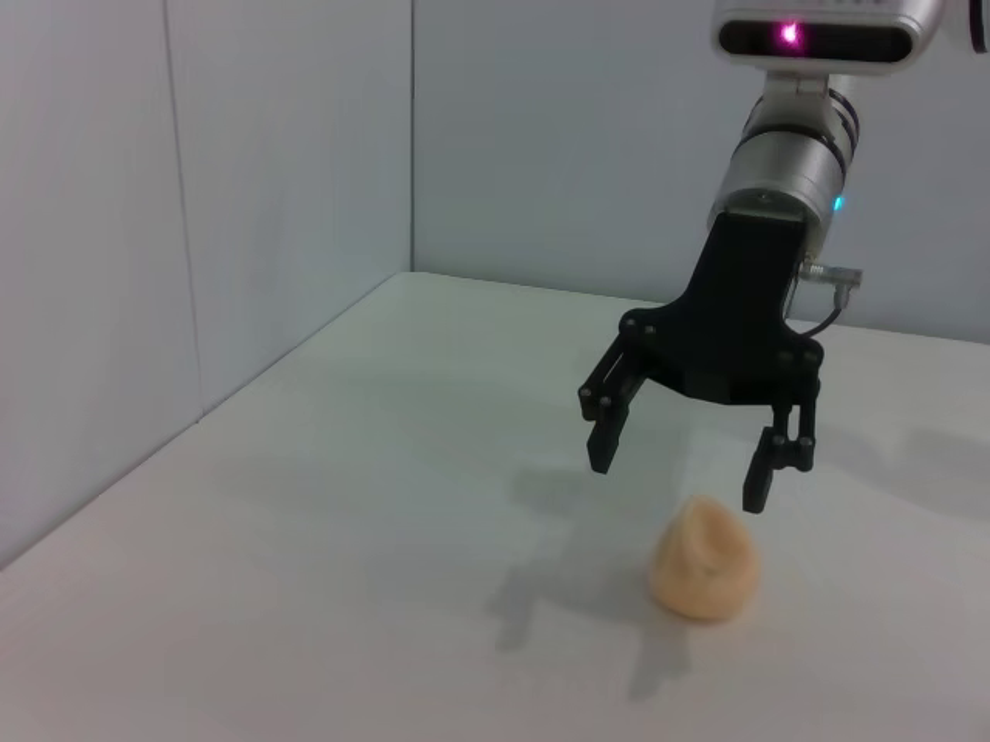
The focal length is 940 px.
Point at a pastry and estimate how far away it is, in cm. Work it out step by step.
Location: (704, 563)
Edge pixels: (661, 540), (757, 587)
Apparent size = √((757 − 661)² + (587 − 540)²) = 107 px
Actual size ≈ 5.4 cm
Distance from the camera = focal length × actual size ÷ apparent size = 940 × 5.4 ÷ 107 = 47.4 cm
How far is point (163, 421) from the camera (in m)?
0.610
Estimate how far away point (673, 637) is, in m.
0.480
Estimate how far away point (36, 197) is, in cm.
47.6
